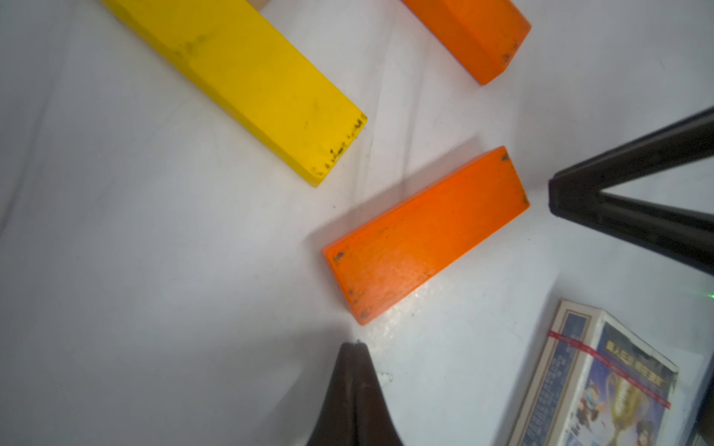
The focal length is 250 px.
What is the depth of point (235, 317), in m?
0.09
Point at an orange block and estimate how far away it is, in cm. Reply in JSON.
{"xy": [425, 235], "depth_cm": 9.5}
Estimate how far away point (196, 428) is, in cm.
8.5
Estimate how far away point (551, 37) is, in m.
0.14
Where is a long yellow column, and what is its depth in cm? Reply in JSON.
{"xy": [247, 84], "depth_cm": 8.0}
